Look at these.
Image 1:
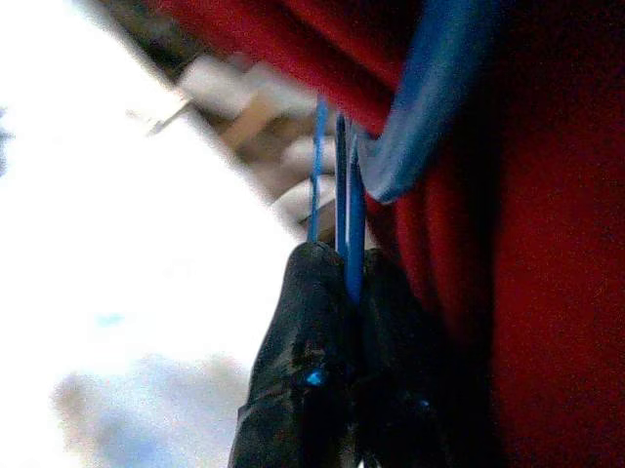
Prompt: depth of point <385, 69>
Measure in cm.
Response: 5.3

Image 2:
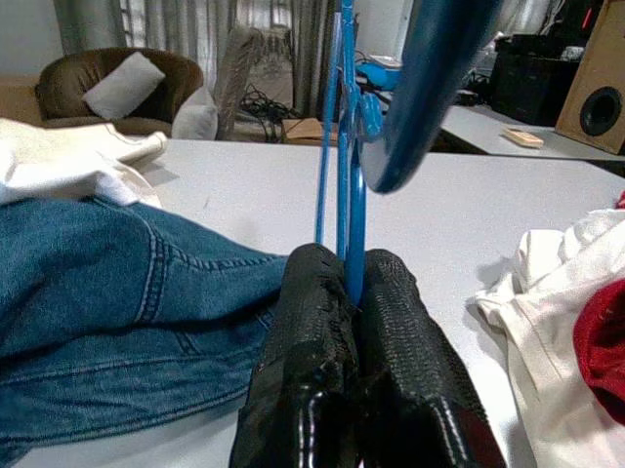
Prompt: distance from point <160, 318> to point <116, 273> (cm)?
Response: 3.6

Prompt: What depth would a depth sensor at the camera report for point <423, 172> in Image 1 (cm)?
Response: 5.4

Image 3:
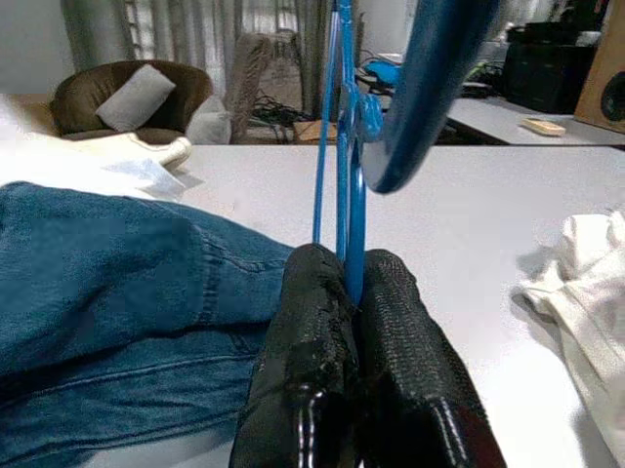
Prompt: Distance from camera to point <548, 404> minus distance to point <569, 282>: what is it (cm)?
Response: -6.3

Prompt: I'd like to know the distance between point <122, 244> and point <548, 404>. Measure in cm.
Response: 25.2

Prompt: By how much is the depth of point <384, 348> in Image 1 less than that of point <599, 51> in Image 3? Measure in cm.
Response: 88.7

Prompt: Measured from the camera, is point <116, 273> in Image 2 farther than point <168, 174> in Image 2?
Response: no

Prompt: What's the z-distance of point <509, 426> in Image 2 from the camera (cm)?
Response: 23.3

